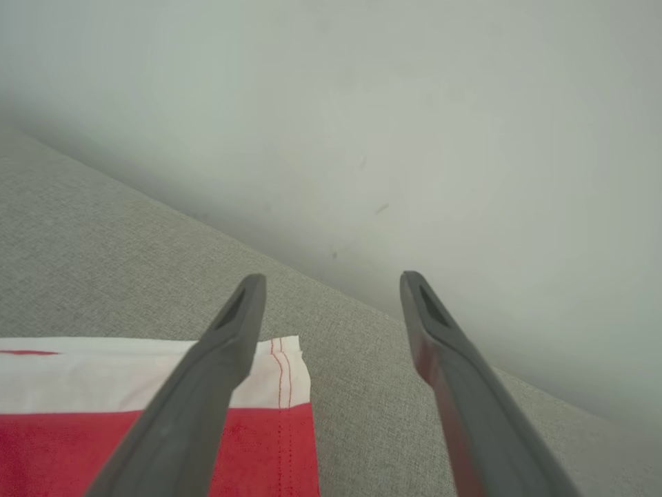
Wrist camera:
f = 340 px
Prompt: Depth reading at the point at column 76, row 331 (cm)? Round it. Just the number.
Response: 17

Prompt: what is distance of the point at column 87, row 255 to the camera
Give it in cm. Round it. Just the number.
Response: 20

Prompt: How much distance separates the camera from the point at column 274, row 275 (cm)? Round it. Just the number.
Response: 23

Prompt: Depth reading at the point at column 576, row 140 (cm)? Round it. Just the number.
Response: 23

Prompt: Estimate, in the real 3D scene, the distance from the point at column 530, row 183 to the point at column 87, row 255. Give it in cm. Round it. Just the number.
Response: 31

